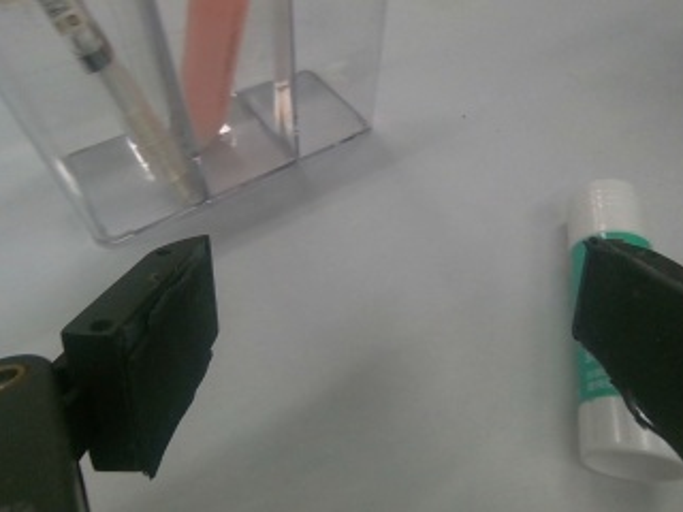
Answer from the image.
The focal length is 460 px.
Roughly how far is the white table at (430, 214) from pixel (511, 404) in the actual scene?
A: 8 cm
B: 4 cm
A
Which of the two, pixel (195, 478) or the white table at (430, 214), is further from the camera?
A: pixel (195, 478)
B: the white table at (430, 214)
B
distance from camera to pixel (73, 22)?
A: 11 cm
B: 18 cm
A
